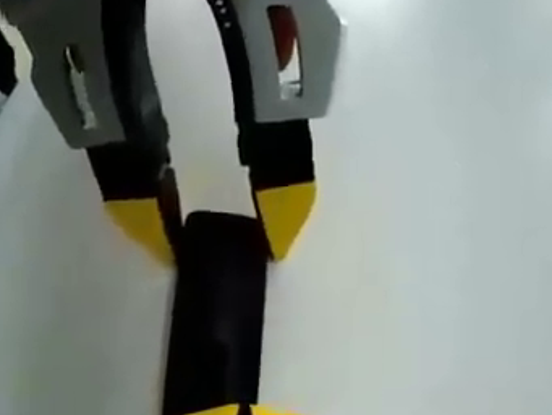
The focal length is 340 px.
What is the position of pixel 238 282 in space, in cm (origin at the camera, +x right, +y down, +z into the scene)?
(-1.5, 3.0, 13.4)

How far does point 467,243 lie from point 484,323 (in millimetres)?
43

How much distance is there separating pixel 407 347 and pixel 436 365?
0.061 ft

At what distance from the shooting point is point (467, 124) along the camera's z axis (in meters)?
0.198

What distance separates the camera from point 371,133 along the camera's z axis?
18.9 centimetres

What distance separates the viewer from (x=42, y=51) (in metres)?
0.075

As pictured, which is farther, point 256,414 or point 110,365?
point 110,365

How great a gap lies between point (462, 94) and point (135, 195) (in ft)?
0.726

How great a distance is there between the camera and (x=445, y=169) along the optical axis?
181 millimetres

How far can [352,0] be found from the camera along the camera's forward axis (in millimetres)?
253

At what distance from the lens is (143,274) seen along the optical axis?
15.0 centimetres

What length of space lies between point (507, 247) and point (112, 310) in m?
0.213

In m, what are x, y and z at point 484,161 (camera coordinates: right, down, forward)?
(0.132, -0.032, 0.187)

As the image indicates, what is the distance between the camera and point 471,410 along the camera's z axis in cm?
12.6

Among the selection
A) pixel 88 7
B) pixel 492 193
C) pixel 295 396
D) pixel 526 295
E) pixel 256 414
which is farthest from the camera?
pixel 492 193

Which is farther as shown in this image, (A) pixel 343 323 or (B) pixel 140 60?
(A) pixel 343 323

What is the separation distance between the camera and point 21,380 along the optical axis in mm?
121
